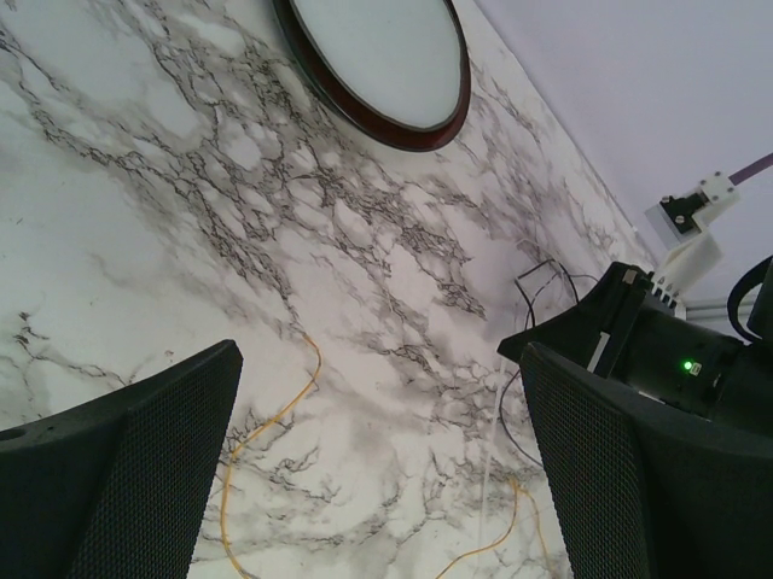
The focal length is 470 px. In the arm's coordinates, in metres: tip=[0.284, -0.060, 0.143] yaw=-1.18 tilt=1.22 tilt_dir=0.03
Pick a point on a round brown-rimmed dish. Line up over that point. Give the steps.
Round brown-rimmed dish: at (333, 93)
Going straight down, the gripper lands at: (195, 363)
Offset right in the image ~ 0.067 m
Offset up in the image ~ 0.175 m
Image right, in the arm's axes = (cos(yaw), sin(yaw)) = (cos(-1.18), sin(-1.18)) = (0.381, -0.925)
Image up, in the arm's axes = (-sin(yaw), cos(yaw)) = (0.925, 0.381)
Move = offset right * image right + offset up * image up = 0.067 * (0.381, -0.925) + 0.175 * (0.925, 0.381) = (0.187, 0.005) m
New position = tip + move = (0.284, -0.060) + (0.187, 0.005) = (0.471, -0.055) m
Distance to move = sqrt(0.187**2 + 0.005**2) = 0.187 m
Lined up before the move (within 0.02 m)? 0.187 >= 0.02, so no
